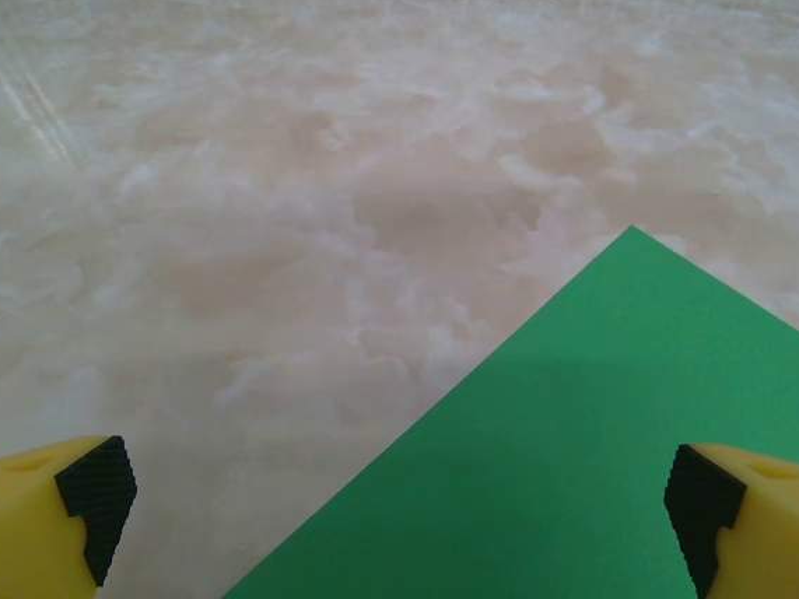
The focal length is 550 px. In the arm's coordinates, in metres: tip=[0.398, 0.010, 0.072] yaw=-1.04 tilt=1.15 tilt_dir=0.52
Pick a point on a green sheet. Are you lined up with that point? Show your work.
Green sheet: at (524, 486)
Where the gripper would land if it went straight down: (392, 552)
Offset right in the picture ≈ 0.037 m
Offset up in the picture ≈ 0.017 m
Picture right, in the arm's axes = (cos(yaw), sin(yaw)) = (cos(-1.04), sin(-1.04)) = (0.506, -0.862)
Picture up, in the arm's axes = (-sin(yaw), cos(yaw)) = (0.862, 0.506)
Move = offset right × picture right + offset up × picture up = 0.037 × (0.506, -0.862) + 0.017 × (0.862, 0.506) = (0.033, -0.023) m
New position = tip + move = (0.398, 0.010) + (0.033, -0.023) = (0.431, -0.013) m
Distance to move = √(0.033² + (-0.023)²) = 0.040 m
Lined up (within 0.02 m)? 0.040 ≥ 0.02, so no
